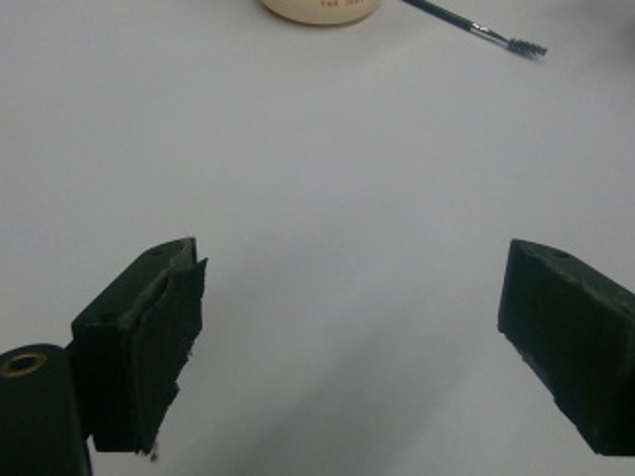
How distant is the brush at x=477, y=30 from the spot at x=413, y=340? Roughly is fine. Reply in plain English.
=> I get 0.26 metres.
What's the distance from my viewpoint to the brush at x=477, y=30? Roughly is fine. Reply in plain English.
=> That's 0.33 metres.
Which one is deeper in the image, the spot at x=108, y=435 or the spot at x=100, y=24? Reply in plain English.
=> The spot at x=100, y=24 is the more distant one.
The spot at x=251, y=383 is how far from the spot at x=108, y=435? Roughly is fine. Reply in plain English.
=> My estimate is 0.10 metres.
